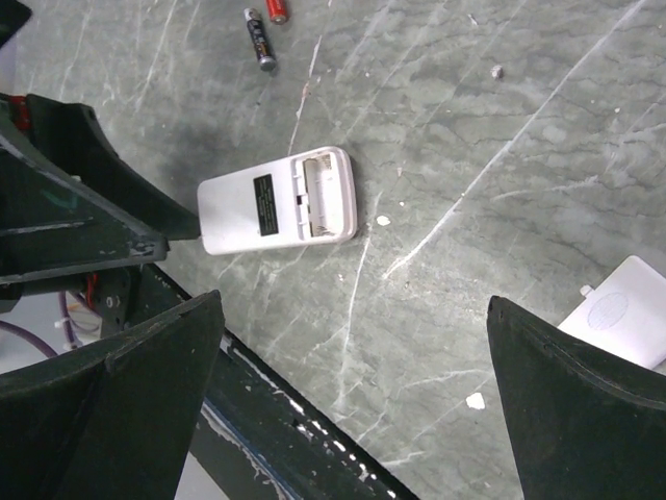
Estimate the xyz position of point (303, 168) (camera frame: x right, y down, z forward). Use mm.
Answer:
(-17, -48, 266)

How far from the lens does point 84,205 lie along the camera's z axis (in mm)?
238

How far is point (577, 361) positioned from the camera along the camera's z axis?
0.085 m

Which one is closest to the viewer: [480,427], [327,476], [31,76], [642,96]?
[642,96]

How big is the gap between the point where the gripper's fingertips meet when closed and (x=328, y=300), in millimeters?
135

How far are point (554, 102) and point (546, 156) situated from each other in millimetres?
23

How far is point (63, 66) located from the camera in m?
0.506

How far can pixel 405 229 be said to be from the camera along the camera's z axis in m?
0.243

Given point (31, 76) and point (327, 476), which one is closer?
point (327, 476)

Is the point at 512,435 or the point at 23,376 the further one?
the point at 512,435

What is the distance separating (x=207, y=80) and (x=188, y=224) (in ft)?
0.357

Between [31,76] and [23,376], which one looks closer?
[23,376]

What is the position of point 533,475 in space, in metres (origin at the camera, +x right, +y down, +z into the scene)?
(0.048, 0.053, 0.103)

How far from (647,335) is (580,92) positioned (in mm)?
104

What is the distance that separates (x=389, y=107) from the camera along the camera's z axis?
0.243m

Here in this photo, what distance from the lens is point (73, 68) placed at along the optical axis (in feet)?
1.614

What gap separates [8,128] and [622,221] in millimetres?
282

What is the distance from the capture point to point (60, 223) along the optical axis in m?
0.236

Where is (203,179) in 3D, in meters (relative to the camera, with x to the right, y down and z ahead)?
(-0.099, -0.054, 0.358)

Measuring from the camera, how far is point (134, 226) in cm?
24.2

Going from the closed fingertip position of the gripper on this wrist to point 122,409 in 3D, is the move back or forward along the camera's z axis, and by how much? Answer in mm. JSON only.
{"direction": "back", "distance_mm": 55}

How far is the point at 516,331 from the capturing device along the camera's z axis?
11.5 centimetres

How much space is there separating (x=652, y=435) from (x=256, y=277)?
0.286m

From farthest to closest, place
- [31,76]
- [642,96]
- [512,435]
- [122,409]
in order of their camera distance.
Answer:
1. [31,76]
2. [642,96]
3. [512,435]
4. [122,409]

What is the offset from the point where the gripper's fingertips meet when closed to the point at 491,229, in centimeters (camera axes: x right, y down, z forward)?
(7.0, -2.8, 6.2)

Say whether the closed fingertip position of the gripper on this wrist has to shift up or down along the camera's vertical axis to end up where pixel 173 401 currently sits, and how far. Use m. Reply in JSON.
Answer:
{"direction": "down", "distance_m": 0.020}

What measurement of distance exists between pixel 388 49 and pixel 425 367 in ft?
0.566
